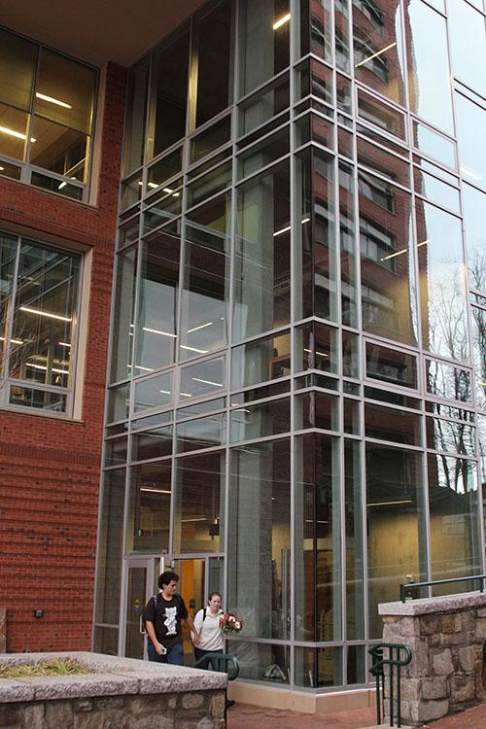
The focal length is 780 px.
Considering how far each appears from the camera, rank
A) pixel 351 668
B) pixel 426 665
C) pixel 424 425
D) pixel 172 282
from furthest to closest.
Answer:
pixel 172 282, pixel 424 425, pixel 351 668, pixel 426 665

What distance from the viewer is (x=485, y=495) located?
13.5m

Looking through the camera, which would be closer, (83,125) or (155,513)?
(155,513)

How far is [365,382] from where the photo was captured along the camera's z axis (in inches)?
472

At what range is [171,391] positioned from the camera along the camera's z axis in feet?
46.8

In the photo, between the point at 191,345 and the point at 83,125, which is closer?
the point at 191,345

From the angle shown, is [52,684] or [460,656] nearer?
[52,684]

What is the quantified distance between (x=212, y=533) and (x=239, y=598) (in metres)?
1.21

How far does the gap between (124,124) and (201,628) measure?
38.9ft

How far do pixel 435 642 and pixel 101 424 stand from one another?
353 inches

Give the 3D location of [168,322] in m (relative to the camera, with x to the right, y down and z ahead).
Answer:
(-1.42, -0.81, 14.91)

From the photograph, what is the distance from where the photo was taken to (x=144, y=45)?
1736 cm

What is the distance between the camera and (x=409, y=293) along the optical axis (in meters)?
13.4

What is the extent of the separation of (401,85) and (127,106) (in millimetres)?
6528

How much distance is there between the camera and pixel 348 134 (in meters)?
13.1

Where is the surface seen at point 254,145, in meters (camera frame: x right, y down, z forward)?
(0.20, -3.83, 13.66)

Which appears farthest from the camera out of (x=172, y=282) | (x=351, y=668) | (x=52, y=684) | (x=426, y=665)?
(x=172, y=282)

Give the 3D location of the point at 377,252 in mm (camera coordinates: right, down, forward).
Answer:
(2244, -1872, 13039)

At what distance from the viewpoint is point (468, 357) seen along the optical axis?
14.0m

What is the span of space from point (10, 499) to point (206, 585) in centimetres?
432

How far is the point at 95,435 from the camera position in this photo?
15.7 metres

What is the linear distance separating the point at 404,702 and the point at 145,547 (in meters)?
6.63

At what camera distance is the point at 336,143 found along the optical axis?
1274 centimetres
